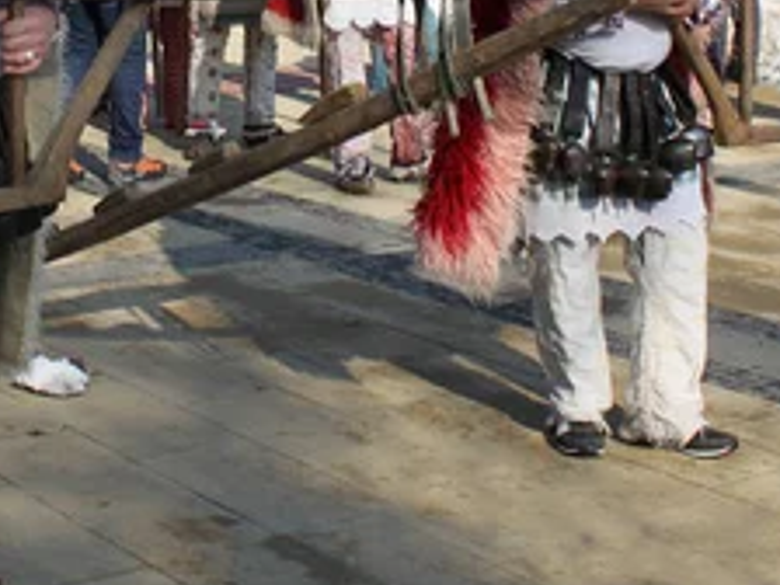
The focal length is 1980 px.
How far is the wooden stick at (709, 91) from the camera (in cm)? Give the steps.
Edges: (677, 22), (742, 145)
True size ≈ 35.6 cm
Size in the image = √((742 - 677)² + (145 - 22)²) = 139 px
Depth = focal length · true size / size in the image = 1980 · 35.6 / 139 = 507.1 cm
